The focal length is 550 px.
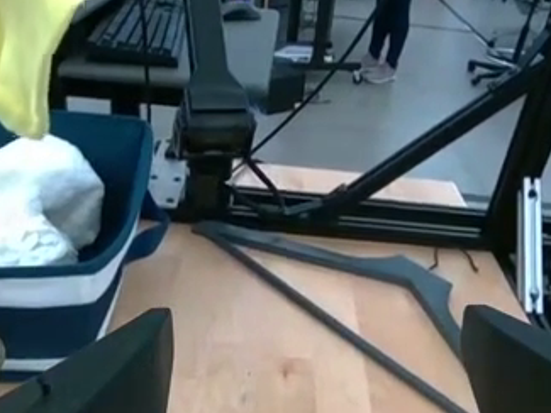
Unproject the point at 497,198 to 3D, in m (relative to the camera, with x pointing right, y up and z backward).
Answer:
(0.265, 0.009, -0.662)

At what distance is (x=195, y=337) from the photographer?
19.82 inches

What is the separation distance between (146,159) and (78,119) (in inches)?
4.29

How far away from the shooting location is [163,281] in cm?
56.9

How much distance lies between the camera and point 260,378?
0.471 m

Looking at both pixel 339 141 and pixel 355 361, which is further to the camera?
pixel 339 141

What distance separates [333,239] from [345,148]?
229.9 centimetres

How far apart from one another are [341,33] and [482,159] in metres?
1.679

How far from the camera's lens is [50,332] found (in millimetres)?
398

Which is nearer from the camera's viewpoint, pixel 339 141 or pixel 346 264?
pixel 346 264

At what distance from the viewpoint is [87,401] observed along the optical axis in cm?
6.7

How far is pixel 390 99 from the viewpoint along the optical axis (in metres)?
3.652

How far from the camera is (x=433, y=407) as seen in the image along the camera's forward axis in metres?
0.464

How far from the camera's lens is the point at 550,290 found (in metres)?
0.709

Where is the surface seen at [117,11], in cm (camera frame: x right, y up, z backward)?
(-31.2, 38.7, -109.2)

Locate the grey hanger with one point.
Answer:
(345, 285)

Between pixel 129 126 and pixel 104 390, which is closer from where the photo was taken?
pixel 104 390

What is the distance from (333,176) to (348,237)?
0.156 metres
